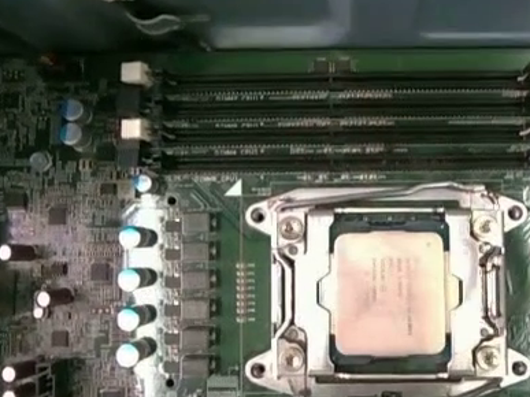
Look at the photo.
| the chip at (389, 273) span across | 4.1 cm |
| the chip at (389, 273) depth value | 19.0 cm |
